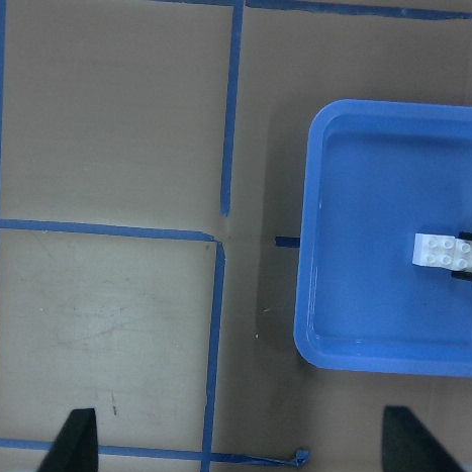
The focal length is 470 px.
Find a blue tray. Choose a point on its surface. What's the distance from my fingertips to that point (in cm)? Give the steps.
Where the fingertips would meet: pixel (242, 412), depth ≈ 16.0 cm
Blue tray: pixel (364, 303), depth ≈ 49.7 cm
Ahead = object depth - fingertip depth = 49.7 - 16.0 = 33.7 cm
Right of the fingertips ≈ 15.6 cm
Down from the fingertips ≈ 0.5 cm
Distance = sqrt(ahead^2 + right^2 + down^2) = sqrt(33.7^2 + 15.6^2 + 0.5^2) = 37.1 cm
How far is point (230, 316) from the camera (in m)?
0.501
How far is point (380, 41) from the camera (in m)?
0.478
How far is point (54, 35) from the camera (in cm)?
48.0
